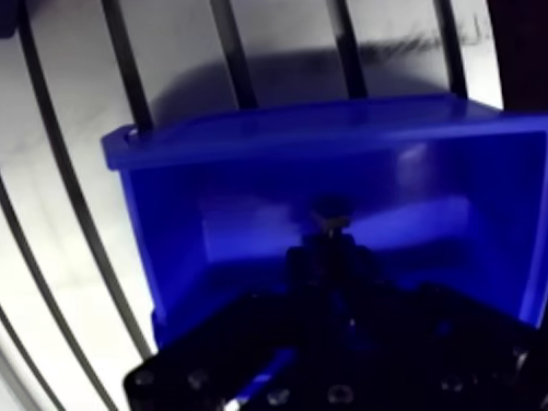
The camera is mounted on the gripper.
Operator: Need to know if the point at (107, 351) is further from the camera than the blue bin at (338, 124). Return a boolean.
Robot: True
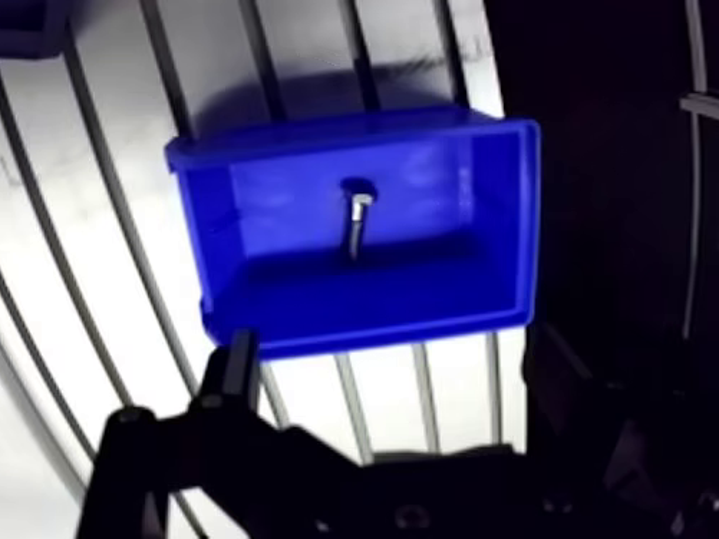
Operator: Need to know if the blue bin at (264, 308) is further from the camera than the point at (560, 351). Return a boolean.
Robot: True
